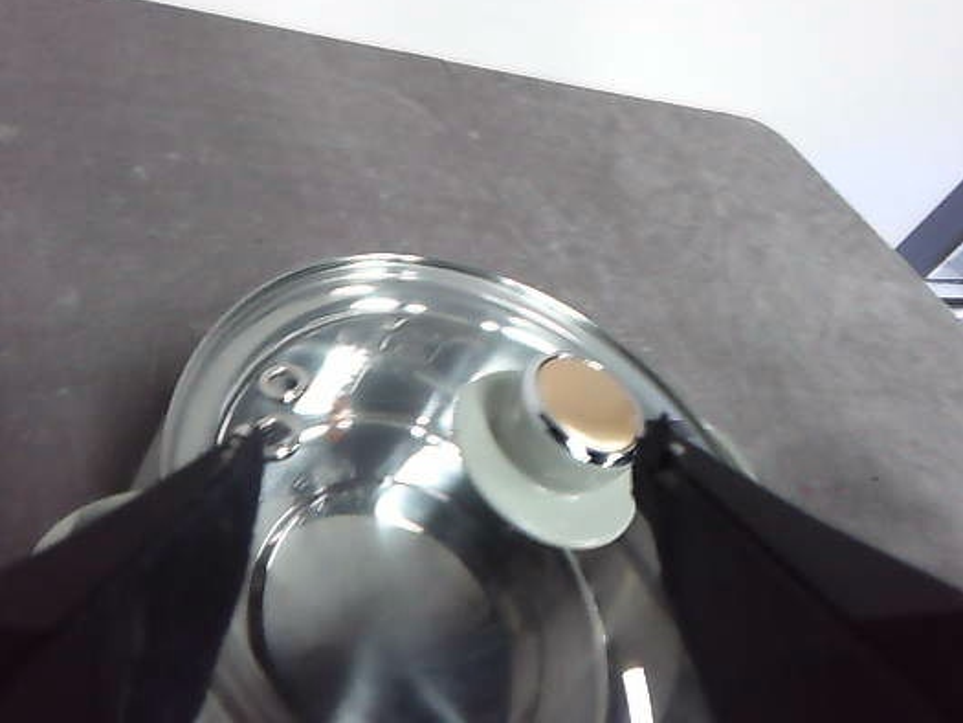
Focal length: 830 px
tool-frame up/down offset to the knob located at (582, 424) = down by 5.9 cm
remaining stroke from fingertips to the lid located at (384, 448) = 22.6 cm
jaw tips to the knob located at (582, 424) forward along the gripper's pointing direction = 11.9 cm
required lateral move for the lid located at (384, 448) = left
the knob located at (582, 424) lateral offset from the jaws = right by 3.9 cm
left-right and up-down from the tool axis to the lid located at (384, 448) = left by 3.2 cm; down by 13.3 cm
